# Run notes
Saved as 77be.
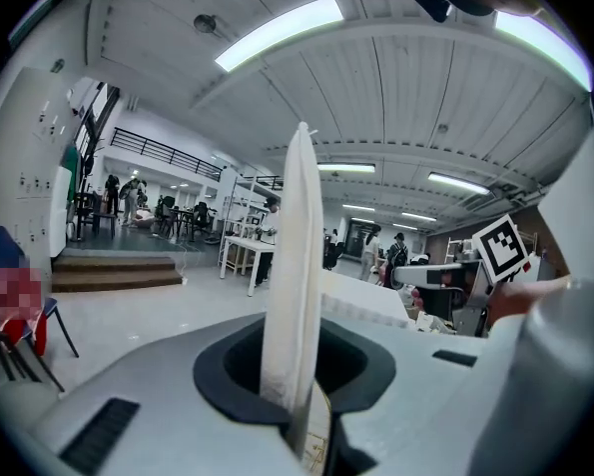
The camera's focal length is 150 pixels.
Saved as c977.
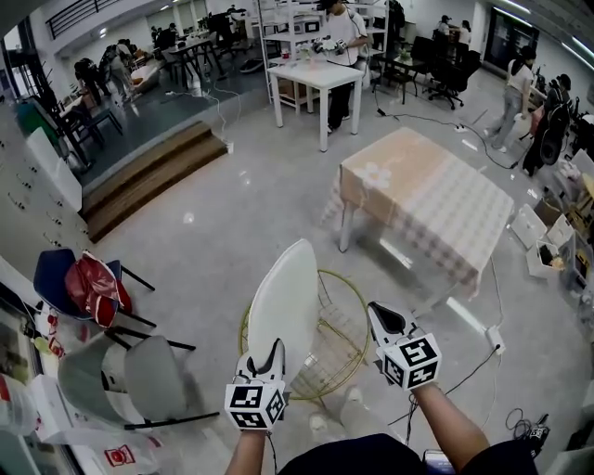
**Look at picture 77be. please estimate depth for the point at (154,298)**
Close to 1.3m.

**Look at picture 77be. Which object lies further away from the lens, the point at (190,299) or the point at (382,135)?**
The more distant is the point at (382,135).

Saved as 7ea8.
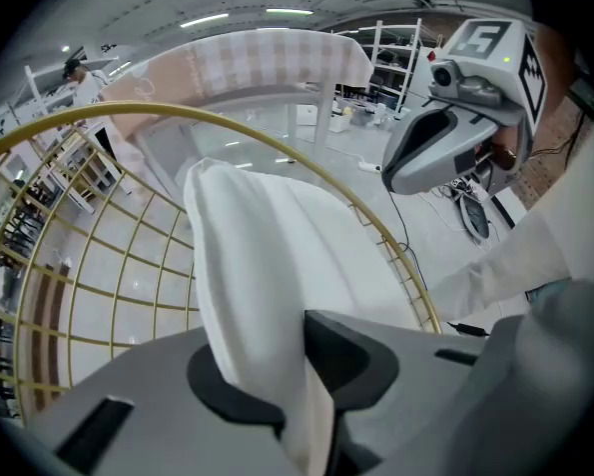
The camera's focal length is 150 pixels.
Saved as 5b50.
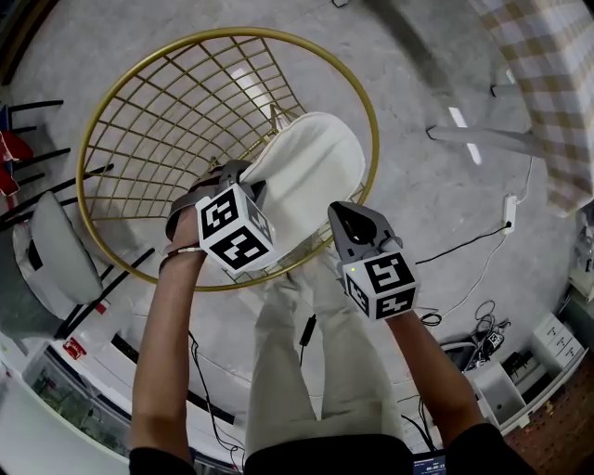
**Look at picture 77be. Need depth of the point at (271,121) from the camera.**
The camera is 2.2m from the point at (271,121).

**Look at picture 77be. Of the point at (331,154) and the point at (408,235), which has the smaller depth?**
The nearer one is the point at (331,154).

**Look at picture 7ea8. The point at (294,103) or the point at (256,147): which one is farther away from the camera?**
The more distant is the point at (256,147).

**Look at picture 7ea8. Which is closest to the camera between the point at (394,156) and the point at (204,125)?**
Closer: the point at (394,156)

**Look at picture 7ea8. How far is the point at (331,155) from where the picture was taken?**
The depth is 1.2m.

